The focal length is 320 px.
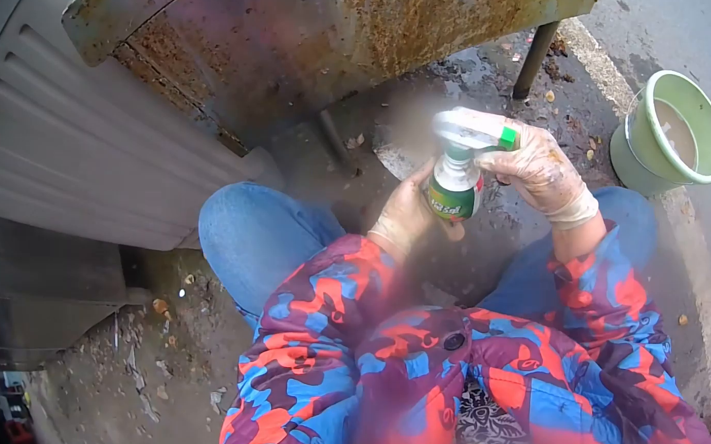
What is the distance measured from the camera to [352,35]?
1.125 ft

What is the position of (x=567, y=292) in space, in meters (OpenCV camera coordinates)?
(0.230, 0.083, 0.285)

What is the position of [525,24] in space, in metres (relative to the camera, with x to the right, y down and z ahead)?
(0.295, -0.359, 0.424)

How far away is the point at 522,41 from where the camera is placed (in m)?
0.87

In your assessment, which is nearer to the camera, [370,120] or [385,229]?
[385,229]

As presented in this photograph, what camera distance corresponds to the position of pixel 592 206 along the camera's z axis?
9.69 inches

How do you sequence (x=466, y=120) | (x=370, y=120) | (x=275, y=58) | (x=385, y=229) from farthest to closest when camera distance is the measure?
(x=370, y=120)
(x=385, y=229)
(x=275, y=58)
(x=466, y=120)

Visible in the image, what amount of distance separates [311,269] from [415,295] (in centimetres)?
45.0

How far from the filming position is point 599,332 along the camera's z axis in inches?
10.17

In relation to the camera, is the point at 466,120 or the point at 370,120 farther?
the point at 370,120

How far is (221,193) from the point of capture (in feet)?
1.32

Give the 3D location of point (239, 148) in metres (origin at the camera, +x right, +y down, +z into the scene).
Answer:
(-0.187, -0.112, 0.464)

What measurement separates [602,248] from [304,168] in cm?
81.3

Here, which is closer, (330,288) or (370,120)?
(330,288)

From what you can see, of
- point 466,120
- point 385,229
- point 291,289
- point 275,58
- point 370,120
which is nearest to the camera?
point 466,120

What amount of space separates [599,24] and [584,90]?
0.41 metres

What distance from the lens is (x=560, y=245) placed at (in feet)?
0.95

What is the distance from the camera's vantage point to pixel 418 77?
924 mm

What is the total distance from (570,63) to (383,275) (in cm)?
101.1

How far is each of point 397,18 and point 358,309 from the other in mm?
372

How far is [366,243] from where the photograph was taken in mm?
411

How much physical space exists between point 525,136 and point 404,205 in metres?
0.20

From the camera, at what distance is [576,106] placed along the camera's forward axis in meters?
0.78
